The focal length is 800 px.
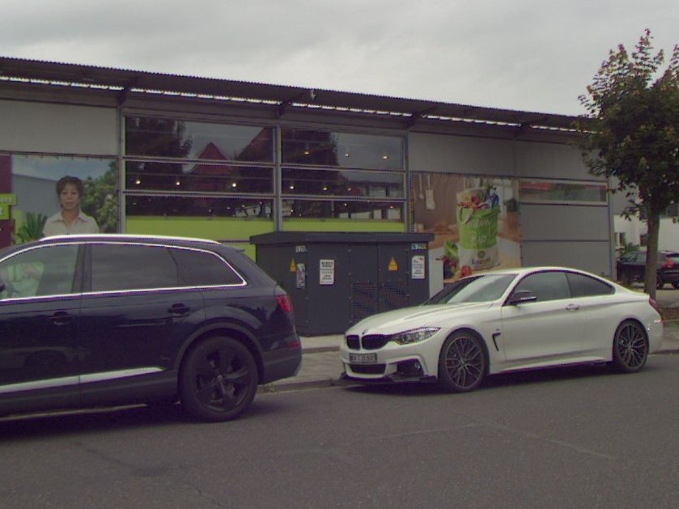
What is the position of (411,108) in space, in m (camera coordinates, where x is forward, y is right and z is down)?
(20.01, 1.78, -3.54)

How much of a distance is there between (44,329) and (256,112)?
12.0 meters

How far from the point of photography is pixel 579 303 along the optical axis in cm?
1030

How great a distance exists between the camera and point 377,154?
23.9 meters

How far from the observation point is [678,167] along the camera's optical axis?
19735mm

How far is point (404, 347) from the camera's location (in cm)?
892

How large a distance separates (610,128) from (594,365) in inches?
424

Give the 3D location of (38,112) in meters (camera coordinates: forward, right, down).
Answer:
(15.46, -6.05, -2.74)

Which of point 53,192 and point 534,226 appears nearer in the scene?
point 53,192

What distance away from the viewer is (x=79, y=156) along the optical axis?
51.8 feet

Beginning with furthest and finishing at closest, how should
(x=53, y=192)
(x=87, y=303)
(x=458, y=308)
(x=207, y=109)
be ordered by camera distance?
(x=207, y=109) → (x=53, y=192) → (x=458, y=308) → (x=87, y=303)

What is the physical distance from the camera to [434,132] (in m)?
21.0

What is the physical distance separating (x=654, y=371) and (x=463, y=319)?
2392 millimetres

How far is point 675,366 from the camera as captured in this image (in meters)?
10.2

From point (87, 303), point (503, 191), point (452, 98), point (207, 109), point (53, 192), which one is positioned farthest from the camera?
point (503, 191)

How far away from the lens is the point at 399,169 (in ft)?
66.8

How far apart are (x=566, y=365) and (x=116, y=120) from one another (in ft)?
33.6

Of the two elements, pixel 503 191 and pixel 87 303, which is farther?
pixel 503 191

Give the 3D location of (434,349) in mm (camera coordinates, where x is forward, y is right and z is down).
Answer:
(8934, 1023, 995)

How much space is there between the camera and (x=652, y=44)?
19.2 meters

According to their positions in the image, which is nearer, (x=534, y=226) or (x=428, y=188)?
(x=428, y=188)

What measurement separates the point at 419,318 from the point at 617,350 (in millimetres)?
3125

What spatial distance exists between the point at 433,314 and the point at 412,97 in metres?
10.8
